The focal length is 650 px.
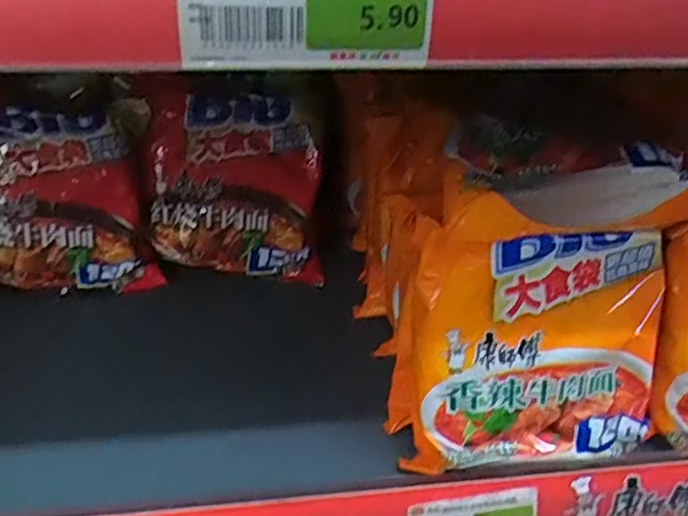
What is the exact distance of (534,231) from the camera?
344 millimetres

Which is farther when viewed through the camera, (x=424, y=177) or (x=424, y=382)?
(x=424, y=177)

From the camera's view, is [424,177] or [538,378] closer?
[538,378]

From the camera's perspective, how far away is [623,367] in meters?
0.380

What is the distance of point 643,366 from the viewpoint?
1.250ft

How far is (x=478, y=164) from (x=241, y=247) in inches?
9.11

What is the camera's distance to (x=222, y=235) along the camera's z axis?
1.713ft

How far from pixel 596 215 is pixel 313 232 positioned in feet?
0.796

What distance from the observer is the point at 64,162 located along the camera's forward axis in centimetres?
47.0

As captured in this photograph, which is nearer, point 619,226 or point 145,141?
point 619,226

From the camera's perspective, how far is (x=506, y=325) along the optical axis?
1.185ft

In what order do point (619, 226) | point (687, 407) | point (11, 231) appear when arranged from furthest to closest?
point (11, 231) > point (687, 407) > point (619, 226)

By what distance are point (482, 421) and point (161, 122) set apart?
1.047 ft

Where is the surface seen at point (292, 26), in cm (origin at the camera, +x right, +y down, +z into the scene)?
(-1.6, -7.4, 20.8)

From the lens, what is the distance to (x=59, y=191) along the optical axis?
47.6cm

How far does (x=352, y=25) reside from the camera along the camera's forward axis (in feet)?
0.694

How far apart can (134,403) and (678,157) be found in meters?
0.481

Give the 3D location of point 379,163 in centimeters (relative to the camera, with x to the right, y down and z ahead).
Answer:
(2.6, -7.1, 49.1)

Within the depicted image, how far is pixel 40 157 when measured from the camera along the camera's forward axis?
18.39 inches

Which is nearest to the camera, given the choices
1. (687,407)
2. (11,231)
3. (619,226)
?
(619,226)

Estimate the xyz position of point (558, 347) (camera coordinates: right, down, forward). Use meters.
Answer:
(0.120, 0.050, 0.367)

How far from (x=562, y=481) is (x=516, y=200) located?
177mm

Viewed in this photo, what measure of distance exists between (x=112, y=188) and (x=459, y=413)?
29.5 cm
